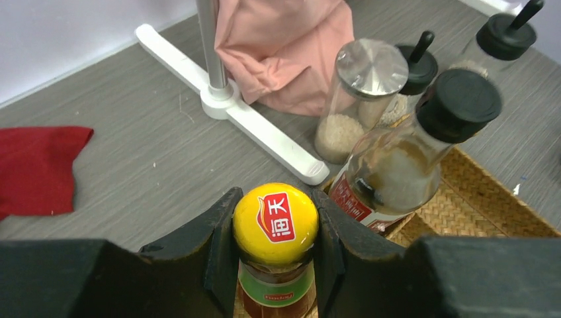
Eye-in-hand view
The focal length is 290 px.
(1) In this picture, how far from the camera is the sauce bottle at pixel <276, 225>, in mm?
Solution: 102 mm
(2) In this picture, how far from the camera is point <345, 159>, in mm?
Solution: 374 mm
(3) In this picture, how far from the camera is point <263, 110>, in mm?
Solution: 419 mm
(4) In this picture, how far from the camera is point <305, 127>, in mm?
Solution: 411 mm
